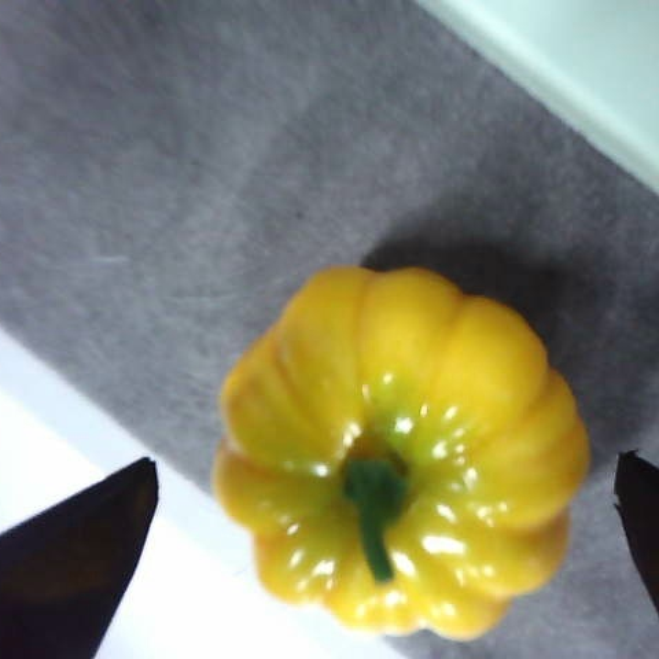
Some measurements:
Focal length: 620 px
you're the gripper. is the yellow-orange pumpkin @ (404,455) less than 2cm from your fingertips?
Yes
